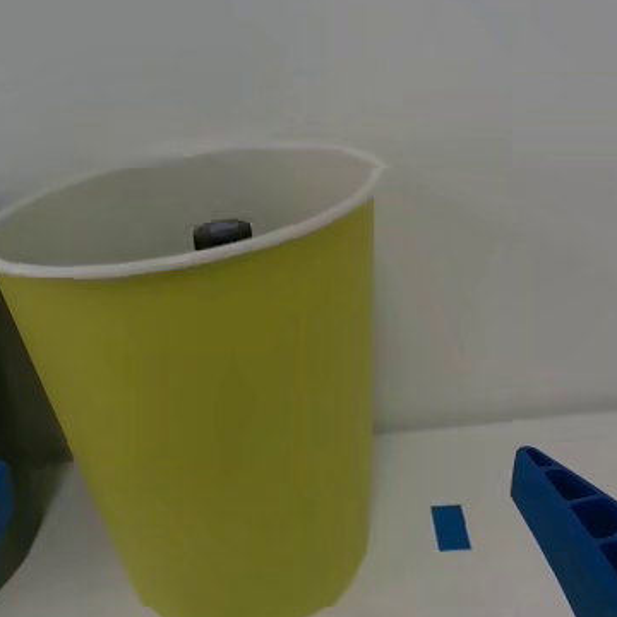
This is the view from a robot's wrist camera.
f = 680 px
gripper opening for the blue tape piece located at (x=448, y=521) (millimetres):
21
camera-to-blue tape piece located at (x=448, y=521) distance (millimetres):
417
